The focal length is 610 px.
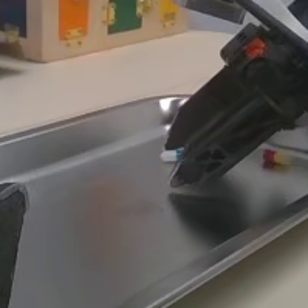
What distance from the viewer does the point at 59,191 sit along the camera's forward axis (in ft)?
1.197

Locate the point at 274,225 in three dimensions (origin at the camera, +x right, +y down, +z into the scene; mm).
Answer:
(52, 30, 258)

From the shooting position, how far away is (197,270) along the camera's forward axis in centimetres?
22.8

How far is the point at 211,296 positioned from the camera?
0.245 meters

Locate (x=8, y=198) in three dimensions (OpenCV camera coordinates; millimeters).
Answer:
(-22, 7, 95)

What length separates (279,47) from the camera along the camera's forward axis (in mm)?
313

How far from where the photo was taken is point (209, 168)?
0.350m

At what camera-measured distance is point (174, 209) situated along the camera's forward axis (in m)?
0.333

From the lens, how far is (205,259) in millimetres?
235

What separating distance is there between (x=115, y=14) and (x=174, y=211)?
51.2 centimetres

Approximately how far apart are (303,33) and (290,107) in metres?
0.039

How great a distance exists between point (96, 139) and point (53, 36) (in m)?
0.340

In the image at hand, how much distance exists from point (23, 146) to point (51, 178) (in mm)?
27

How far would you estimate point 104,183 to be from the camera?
1.222ft

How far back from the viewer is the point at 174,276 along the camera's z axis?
0.742 feet

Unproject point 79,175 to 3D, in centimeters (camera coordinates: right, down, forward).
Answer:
(-4.5, 1.3, 38.6)
